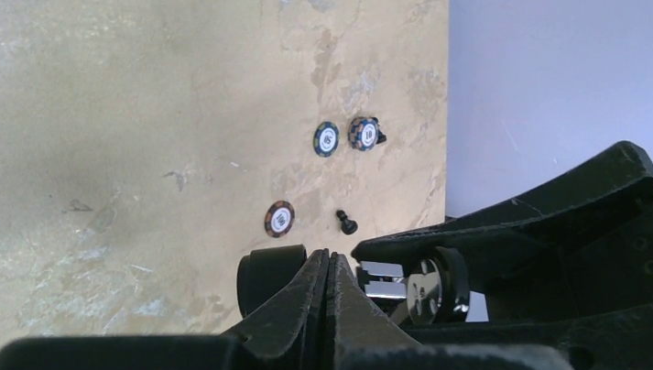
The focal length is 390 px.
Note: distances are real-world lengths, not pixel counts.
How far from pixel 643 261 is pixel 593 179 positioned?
1.33 inches

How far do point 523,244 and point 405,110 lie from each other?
422 millimetres

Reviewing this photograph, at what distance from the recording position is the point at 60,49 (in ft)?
0.813

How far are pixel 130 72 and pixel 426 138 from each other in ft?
1.504

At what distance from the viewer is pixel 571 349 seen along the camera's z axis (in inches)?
4.67

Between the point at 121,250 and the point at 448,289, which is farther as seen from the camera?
the point at 121,250

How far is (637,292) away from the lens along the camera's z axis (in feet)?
0.424

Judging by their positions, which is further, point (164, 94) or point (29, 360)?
point (164, 94)

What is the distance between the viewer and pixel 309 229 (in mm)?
460

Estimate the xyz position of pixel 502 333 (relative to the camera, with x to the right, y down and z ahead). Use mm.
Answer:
(61, 51, 130)

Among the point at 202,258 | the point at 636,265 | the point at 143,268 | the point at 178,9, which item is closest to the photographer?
the point at 636,265

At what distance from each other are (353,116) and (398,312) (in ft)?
1.138

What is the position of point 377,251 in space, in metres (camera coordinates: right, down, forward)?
(0.023, 0.029, 0.171)

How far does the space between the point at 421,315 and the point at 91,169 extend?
9.44 inches

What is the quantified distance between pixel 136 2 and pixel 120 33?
2.4cm

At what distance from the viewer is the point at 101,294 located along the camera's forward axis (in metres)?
0.298

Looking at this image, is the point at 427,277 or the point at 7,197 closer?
the point at 427,277

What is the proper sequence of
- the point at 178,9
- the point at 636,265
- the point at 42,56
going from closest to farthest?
the point at 636,265, the point at 42,56, the point at 178,9

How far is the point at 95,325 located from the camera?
0.300m

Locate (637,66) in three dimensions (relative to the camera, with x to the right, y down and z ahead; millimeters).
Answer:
(402, -153, 482)

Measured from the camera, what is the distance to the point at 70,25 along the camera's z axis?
0.248 meters

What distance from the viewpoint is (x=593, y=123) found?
54.3 centimetres

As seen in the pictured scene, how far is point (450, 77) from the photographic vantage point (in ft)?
2.147
